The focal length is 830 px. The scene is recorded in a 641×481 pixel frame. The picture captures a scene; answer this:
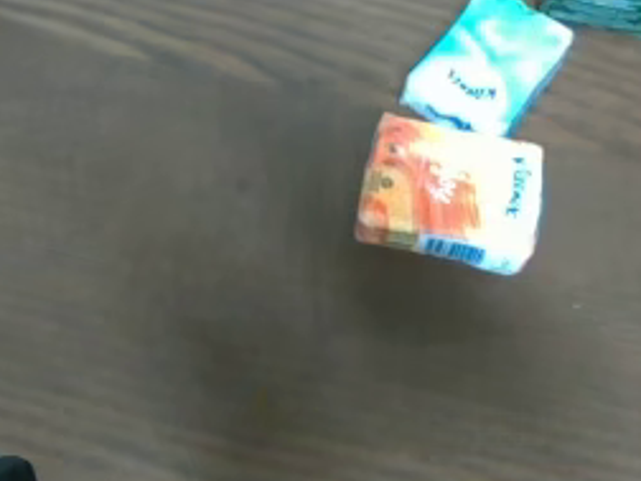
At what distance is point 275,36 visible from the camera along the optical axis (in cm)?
40.2

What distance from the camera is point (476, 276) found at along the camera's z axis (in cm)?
35.5

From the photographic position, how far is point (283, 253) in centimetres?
35.4

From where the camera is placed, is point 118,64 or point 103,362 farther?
point 118,64

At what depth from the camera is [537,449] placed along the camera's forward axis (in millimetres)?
325

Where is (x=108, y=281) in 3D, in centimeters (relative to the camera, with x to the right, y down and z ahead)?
(-8.3, 1.6, 34.4)

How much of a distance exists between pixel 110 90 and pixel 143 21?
0.136 feet

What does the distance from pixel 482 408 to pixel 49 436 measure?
0.534ft

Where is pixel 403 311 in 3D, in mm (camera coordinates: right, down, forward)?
(36, 30, 346)

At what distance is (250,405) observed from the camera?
1.070 ft

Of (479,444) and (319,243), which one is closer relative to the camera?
(479,444)

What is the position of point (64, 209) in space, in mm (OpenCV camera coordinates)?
(-103, -13, 356)

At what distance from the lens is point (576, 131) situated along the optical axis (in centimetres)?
39.1

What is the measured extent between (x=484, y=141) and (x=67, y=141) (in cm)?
17.9

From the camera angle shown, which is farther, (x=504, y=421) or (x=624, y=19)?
(x=624, y=19)

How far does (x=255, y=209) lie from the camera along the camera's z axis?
1.188 feet

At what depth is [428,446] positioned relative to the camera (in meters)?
0.323

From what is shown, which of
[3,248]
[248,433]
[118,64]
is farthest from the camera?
[118,64]

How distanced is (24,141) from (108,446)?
0.137 meters

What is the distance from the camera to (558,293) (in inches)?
13.94

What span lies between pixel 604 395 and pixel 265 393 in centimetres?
13.9

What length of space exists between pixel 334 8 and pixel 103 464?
235 millimetres

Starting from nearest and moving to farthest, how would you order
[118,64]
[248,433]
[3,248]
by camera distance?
[248,433], [3,248], [118,64]
